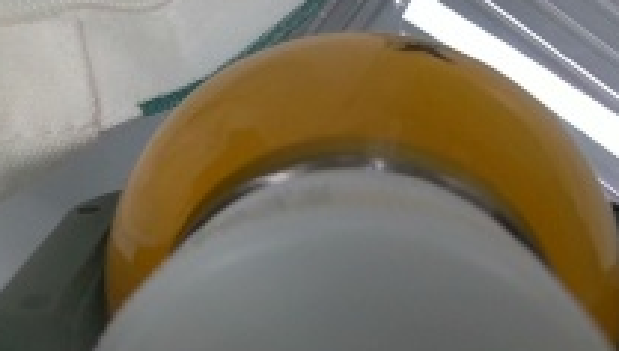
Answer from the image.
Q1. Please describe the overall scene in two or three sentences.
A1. A glossy, rounded amber-yellow object is seen up close, with a smooth white rounded surface in front of it and a shiny metallic rim between the two. Cream-coloured fabric with a green edge lies at the upper left, and a shiny, ridged grey or clear surface is visible at the upper right. A dark grey part appears at the lower left edge.

Q2. Determine whether the point near column 367, row 120 is positioned at a distance of less than 6.6 in from the camera. Reply YES or NO.
A2. YES.

Q3. Estimate the distance from the camera to point column 40, row 19. [inches]
A3. ~4.9 in.

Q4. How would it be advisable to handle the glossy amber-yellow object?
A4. Gently and with a secure grip, as its surface is smooth.

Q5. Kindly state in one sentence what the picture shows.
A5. The picture shows a blurry close-up of a shiny amber-yellow rounded object behind a white rounded surface, with pale fabric and a reflective ridged surface in the background.

Q6. How far does point column 349, row 114 lie from the point of view of this shot? [inches]
A6. ~2.9 in.

Q7. Of point column 206, row 7 and point column 522, row 322, which is a longer way from the camera?
A7. Point column 206, row 7.

